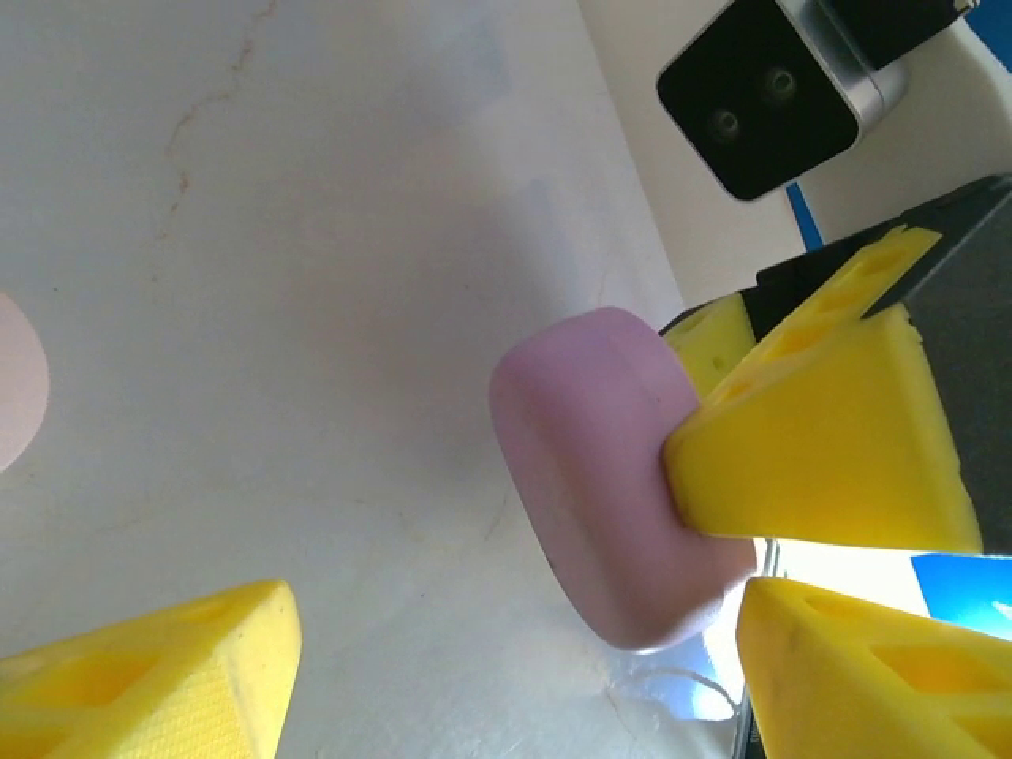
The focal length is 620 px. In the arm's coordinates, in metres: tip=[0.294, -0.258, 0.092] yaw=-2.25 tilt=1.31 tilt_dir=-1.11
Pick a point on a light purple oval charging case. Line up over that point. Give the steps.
Light purple oval charging case: at (609, 476)
Spot straight below the gripper: (200, 666)
Gap right in the picture ≈ 0.000 m
Gap up in the picture ≈ 0.017 m
Picture right, in the arm's axes = (cos(yaw), sin(yaw)) = (cos(-2.25), sin(-2.25)) = (-0.628, -0.778)
Picture up, in the arm's axes = (-sin(yaw), cos(yaw)) = (0.778, -0.628)
Move = gap right × picture right + gap up × picture up = 0.000 × (-0.628, -0.778) + 0.017 × (0.778, -0.628) = (0.013, -0.011) m
Target = tip + move = (0.294, -0.258) + (0.013, -0.011) = (0.307, -0.269) m
Distance to move = √(0.013² + (-0.011)²) = 0.017 m
Already lined up (within 0.02 m)? 0.017 < 0.02, so yes
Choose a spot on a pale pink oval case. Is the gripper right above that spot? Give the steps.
Pale pink oval case: at (13, 381)
Spot straight below the gripper: (200, 666)
Gap right in the picture ≈ -0.059 m
Gap up in the picture ≈ 0.028 m
Picture right, in the arm's axes = (cos(yaw), sin(yaw)) = (cos(-2.25), sin(-2.25)) = (-0.628, -0.778)
Picture up, in the arm's axes = (-sin(yaw), cos(yaw)) = (0.778, -0.628)
Move = gap right × picture right + gap up × picture up = -0.059 × (-0.628, -0.778) + 0.028 × (0.778, -0.628) = (0.059, 0.028) m
Target = tip + move = (0.294, -0.258) + (0.059, 0.028) = (0.353, -0.230) m
Distance to move = √(0.059² + 0.028²) = 0.065 m
Lined up (within 0.02 m)? 0.065 ≥ 0.02, so no
